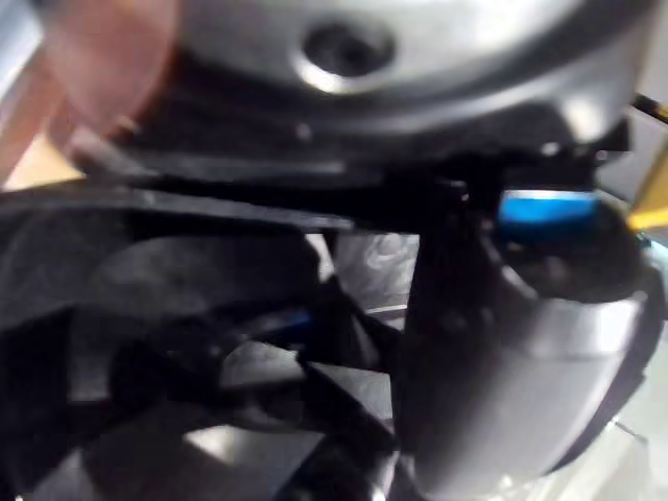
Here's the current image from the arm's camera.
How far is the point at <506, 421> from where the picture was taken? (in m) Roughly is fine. That's 0.05 meters.
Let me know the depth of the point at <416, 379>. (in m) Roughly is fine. Its depth is about 0.06 meters.
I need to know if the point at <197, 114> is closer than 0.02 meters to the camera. No
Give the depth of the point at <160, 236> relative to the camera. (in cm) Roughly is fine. Maybe 8 centimeters.
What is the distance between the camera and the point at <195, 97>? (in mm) Roughly 43 millimeters from the viewpoint.
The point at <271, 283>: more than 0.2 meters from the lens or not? No
